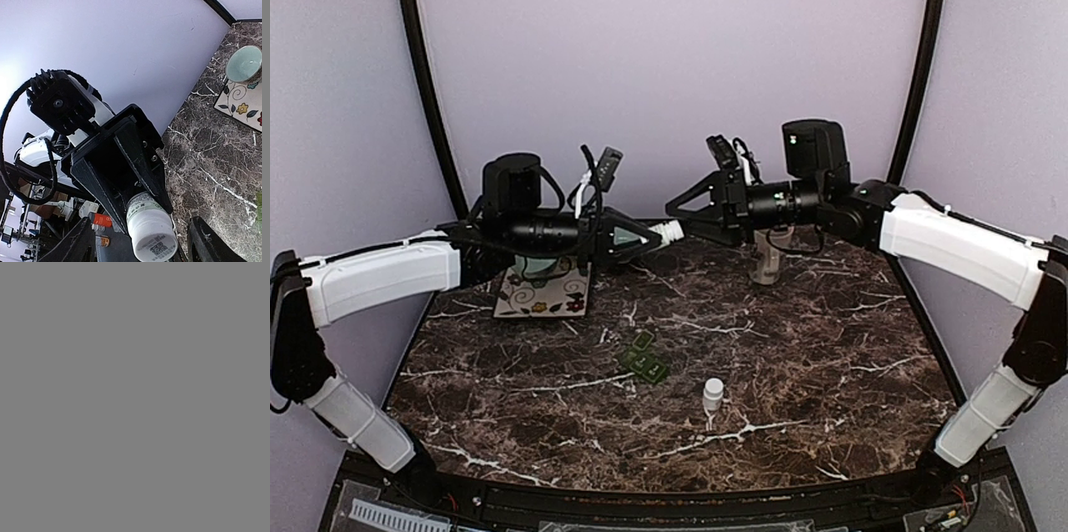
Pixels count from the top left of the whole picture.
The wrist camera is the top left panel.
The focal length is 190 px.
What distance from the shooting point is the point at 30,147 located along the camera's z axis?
393 millimetres

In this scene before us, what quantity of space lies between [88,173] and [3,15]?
0.682 metres

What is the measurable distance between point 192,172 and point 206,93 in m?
0.274

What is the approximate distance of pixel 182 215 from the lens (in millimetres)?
475

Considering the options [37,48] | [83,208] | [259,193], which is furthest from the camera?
[83,208]

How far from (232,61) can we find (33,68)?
63.9 cm

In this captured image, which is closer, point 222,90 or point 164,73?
point 222,90

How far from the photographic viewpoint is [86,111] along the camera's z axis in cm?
14.1

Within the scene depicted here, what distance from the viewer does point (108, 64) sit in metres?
0.632

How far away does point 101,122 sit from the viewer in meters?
0.185

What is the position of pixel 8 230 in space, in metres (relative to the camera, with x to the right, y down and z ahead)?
(-2.230, 1.764, 2.552)

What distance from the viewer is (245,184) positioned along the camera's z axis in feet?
1.144

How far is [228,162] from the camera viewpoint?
41.8cm

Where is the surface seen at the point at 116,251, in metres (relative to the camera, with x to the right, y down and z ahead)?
(-0.065, 0.490, 0.655)

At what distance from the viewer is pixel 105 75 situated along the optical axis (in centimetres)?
64.6

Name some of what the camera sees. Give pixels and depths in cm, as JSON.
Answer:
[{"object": "teal bowl", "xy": [244, 62], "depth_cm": 42.2}]

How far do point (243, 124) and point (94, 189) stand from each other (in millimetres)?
400

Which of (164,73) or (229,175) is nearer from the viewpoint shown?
(229,175)
